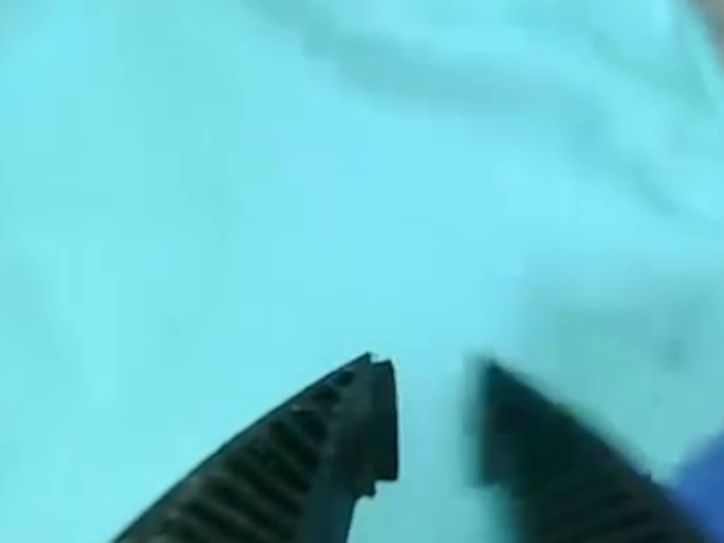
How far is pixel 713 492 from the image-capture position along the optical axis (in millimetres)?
188

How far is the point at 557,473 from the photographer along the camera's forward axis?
0.105 meters

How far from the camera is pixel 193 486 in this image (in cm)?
10.4

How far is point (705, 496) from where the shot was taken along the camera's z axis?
18.8 centimetres

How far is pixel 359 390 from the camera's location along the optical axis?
0.406 feet

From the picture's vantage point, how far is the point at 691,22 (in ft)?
0.513
